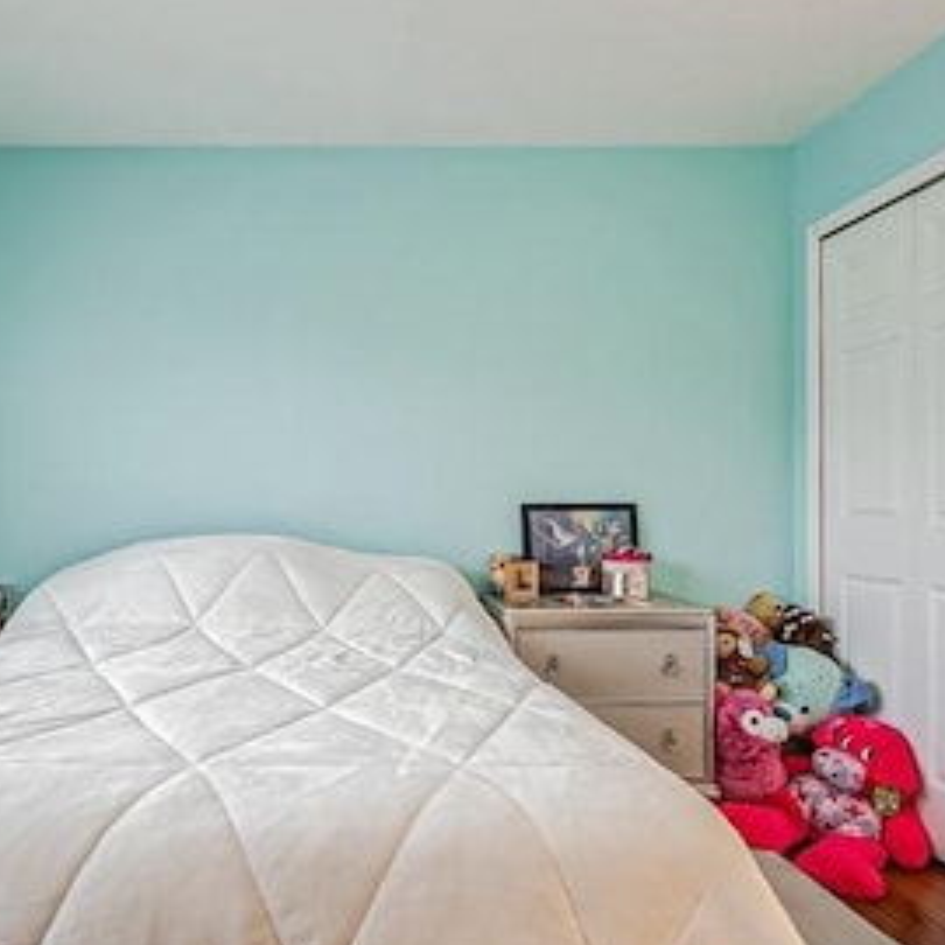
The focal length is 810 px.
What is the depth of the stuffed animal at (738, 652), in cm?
281.2
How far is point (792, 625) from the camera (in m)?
2.875
